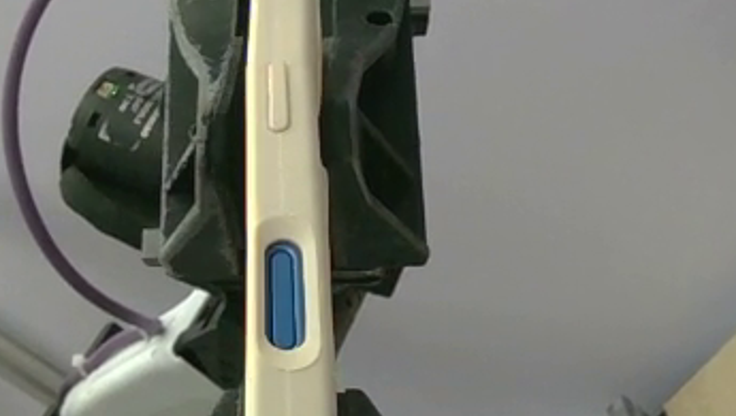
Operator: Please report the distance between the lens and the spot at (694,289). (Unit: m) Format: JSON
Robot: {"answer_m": 0.807}
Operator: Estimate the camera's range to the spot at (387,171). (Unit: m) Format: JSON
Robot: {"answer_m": 0.252}
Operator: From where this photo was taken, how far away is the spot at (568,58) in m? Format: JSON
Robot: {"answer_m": 0.740}
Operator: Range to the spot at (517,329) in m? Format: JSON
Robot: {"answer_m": 0.828}
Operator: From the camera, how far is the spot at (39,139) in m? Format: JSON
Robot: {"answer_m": 0.782}
